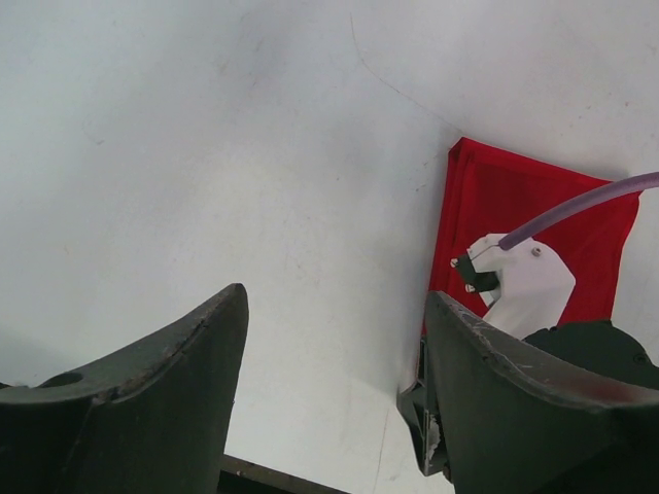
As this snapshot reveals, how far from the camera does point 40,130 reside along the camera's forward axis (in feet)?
0.855

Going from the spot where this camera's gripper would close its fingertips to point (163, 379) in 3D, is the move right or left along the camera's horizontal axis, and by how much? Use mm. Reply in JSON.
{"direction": "left", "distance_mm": 32}

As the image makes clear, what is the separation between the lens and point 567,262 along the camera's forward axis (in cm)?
42.1

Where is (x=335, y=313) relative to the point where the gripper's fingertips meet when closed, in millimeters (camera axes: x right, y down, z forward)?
(3, 33, 191)

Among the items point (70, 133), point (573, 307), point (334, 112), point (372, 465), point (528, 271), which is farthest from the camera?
point (573, 307)

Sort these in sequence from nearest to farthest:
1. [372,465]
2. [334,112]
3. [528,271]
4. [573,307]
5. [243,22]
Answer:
[528,271]
[243,22]
[334,112]
[372,465]
[573,307]

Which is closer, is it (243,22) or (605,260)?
(243,22)

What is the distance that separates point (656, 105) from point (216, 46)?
456mm

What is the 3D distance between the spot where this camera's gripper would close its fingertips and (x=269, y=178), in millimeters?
182

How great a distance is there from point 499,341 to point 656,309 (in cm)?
51.5

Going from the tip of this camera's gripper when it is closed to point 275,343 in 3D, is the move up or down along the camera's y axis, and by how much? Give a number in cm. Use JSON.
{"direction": "down", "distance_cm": 5.2}

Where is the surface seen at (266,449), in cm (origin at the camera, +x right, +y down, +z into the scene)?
(-4.7, 15.1, 32.8)

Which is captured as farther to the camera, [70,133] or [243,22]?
[243,22]

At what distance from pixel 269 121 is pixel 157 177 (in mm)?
84

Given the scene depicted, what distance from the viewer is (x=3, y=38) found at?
25.1cm

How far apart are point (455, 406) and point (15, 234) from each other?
266mm

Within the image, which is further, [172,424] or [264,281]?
[264,281]

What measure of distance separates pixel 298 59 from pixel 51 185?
0.589 feet

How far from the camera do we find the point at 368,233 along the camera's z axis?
0.345 m

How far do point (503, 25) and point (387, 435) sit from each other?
1.197 feet

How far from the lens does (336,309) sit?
1.118 ft

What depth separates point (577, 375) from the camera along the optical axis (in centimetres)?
7.8

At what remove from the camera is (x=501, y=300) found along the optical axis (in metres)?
0.233

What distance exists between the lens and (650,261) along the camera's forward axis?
47.7cm

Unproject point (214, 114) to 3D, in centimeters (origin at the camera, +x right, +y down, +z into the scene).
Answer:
(-7.6, -8.8, 29.6)

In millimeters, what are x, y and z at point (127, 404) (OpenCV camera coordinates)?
(-31, 24, 67)

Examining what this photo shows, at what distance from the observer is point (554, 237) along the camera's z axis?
41.1 cm
